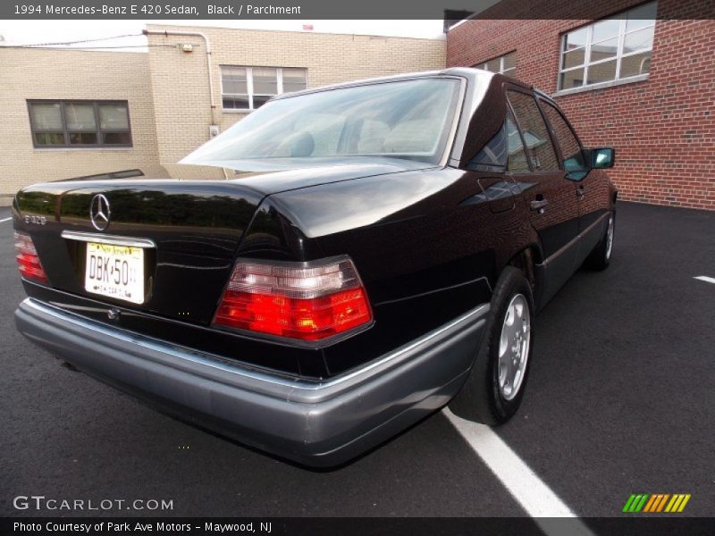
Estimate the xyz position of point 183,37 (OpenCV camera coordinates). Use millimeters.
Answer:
(-4856, -6429, 13391)

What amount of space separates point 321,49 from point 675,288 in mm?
13078

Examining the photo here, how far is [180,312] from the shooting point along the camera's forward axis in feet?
4.98

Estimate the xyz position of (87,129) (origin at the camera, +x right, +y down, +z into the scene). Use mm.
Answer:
(-8817, -4532, 15633)

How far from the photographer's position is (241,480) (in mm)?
1941

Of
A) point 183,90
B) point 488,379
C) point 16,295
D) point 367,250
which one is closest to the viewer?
point 367,250

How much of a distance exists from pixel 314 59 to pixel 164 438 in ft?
47.4

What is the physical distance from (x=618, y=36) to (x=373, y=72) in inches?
296

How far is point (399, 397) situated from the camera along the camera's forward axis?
4.88 feet

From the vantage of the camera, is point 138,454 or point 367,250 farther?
point 138,454

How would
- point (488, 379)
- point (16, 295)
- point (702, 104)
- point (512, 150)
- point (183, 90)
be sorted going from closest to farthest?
point (488, 379), point (512, 150), point (16, 295), point (702, 104), point (183, 90)

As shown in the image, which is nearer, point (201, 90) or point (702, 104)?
point (702, 104)

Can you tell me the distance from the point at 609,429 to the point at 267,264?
1853mm

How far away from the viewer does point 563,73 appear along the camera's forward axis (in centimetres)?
1113

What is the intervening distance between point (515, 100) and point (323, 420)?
2.12 metres

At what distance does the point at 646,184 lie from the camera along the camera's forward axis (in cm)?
941

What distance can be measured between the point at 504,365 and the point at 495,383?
0.67ft

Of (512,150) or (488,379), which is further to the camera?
(512,150)

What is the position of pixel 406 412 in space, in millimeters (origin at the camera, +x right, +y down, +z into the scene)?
(158, 468, 1553)

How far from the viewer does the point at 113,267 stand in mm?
1685

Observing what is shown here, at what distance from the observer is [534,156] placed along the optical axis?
2717 millimetres

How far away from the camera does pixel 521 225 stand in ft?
7.45

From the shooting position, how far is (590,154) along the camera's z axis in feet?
12.3
